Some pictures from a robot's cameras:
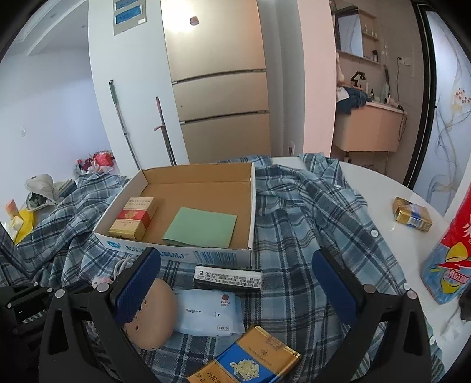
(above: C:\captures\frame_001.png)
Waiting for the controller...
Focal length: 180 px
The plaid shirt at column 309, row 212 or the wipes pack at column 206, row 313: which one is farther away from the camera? The plaid shirt
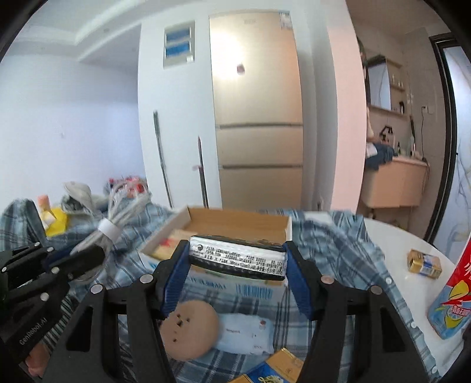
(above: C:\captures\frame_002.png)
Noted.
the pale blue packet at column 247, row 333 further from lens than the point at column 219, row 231 No
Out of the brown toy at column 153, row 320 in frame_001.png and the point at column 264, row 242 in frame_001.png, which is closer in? The brown toy at column 153, row 320 in frame_001.png
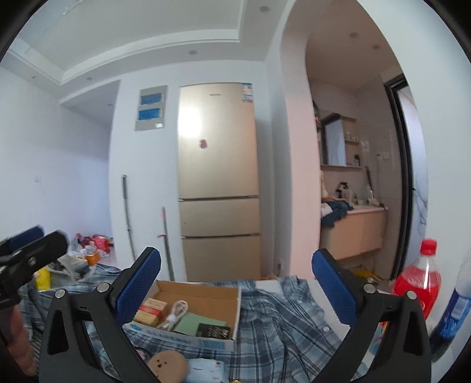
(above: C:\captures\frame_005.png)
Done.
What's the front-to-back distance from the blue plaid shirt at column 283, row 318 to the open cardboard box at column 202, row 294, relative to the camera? 12.5 cm
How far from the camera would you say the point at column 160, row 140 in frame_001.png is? 151.4 cm
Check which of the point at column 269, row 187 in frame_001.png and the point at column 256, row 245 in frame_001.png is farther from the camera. The point at column 269, row 187 in frame_001.png
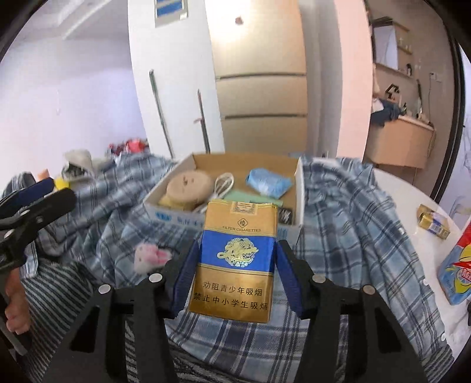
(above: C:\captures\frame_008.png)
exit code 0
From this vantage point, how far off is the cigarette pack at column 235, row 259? 11.2 cm
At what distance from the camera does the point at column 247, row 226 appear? 12.4 cm
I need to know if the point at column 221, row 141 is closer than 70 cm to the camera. No
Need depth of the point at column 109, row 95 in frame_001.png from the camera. 117.6 cm
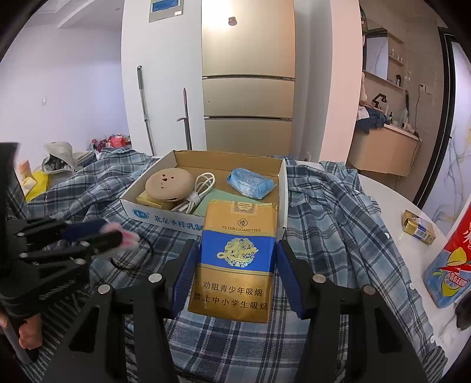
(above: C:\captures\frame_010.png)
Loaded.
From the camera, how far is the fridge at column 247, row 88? 87.9 cm
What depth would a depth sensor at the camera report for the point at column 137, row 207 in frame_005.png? 161.9 cm
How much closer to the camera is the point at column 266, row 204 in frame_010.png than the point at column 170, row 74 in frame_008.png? 114.5 cm
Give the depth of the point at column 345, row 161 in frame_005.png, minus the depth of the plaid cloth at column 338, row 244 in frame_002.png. 142.8 cm
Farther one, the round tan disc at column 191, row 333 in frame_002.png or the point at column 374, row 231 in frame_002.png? The point at column 374, row 231 in frame_002.png
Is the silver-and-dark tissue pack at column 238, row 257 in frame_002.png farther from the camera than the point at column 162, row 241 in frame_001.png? No
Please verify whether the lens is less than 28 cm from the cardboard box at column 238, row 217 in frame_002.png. No
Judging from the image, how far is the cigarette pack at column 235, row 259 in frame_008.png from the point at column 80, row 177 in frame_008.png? 51.9 cm
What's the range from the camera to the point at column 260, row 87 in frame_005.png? 166.6 cm
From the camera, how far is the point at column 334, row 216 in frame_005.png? 123.6 cm
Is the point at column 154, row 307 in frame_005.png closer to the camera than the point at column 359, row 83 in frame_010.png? Yes
